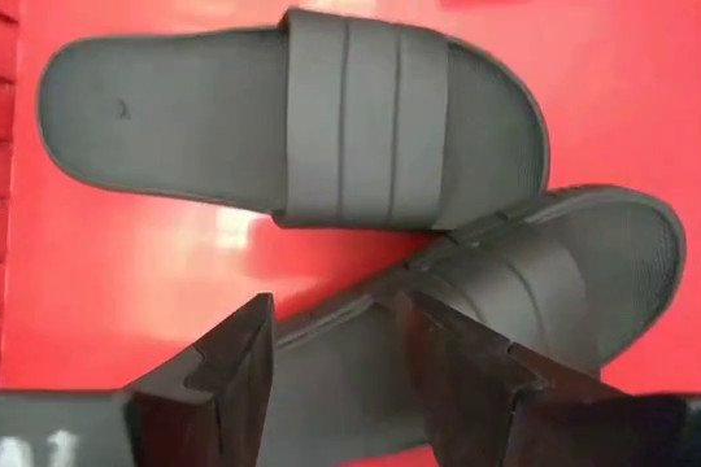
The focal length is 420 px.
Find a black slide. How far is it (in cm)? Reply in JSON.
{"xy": [329, 121], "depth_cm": 16.0}
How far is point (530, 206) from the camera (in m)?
0.181
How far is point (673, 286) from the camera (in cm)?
18.0
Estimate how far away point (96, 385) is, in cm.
24.5
